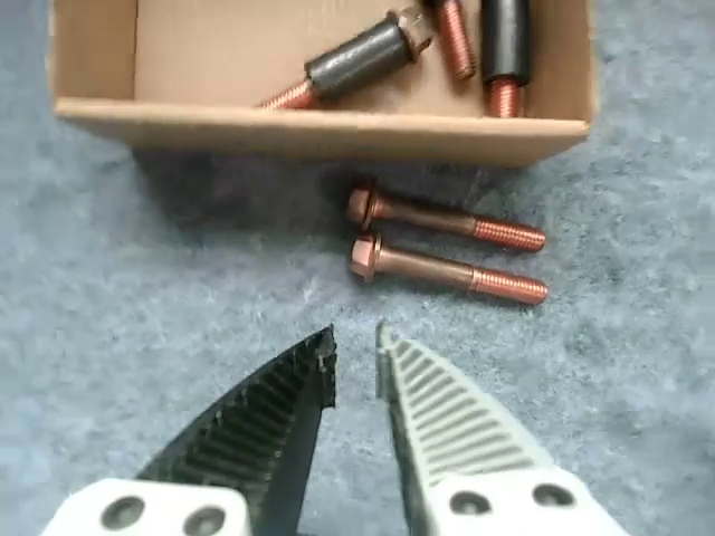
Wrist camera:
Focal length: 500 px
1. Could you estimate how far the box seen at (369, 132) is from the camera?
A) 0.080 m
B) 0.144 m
B
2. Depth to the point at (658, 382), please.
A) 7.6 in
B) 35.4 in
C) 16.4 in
A
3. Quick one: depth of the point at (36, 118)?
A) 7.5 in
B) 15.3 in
A
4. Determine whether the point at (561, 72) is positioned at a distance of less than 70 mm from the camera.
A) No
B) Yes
A
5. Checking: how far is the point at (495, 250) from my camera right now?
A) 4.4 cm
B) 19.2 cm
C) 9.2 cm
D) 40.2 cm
B
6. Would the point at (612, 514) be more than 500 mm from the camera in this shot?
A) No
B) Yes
A
